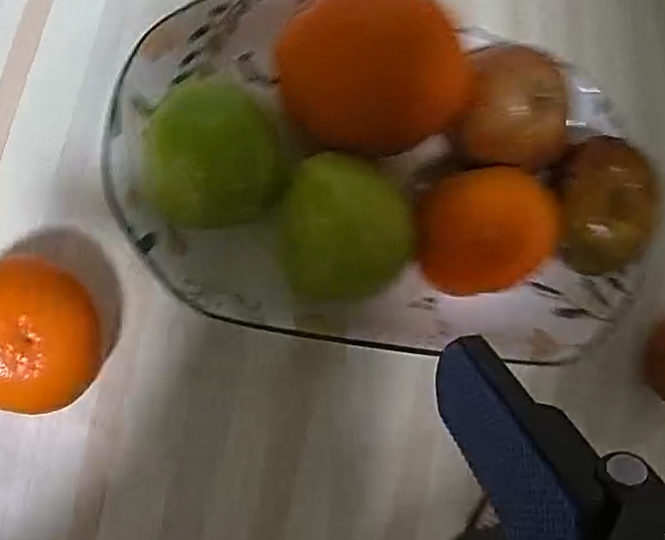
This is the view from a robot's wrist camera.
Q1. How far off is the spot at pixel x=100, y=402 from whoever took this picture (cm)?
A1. about 24.2cm

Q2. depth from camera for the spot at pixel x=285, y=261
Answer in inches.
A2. about 9.3in

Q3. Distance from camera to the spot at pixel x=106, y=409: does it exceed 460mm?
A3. no

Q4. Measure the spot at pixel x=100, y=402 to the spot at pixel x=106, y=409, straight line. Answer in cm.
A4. about 0.4cm

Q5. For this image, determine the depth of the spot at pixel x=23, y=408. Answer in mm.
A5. about 202mm

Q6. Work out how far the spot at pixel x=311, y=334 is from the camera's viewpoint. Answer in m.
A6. about 0.244m

